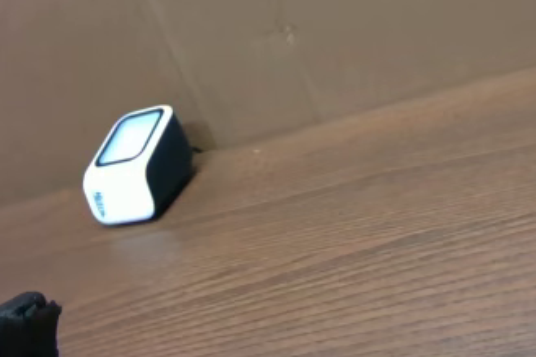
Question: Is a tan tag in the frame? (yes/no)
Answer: No.

Question: Find the scanner. Give the pixel, then the depth in centimeters.
Answer: (136, 163), 56.7cm

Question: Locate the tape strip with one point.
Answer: No tape strip visible.

